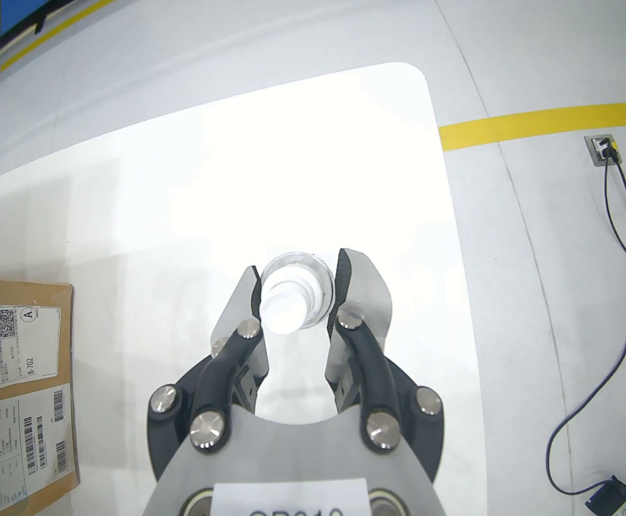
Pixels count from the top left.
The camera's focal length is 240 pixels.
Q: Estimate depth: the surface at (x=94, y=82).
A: 1.203 meters
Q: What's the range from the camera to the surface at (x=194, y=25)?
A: 1.129 meters
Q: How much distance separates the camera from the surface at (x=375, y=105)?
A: 0.225 meters
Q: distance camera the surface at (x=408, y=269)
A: 0.202 meters
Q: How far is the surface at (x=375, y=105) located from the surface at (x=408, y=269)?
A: 0.164 meters
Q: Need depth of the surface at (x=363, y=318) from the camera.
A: 0.091 meters
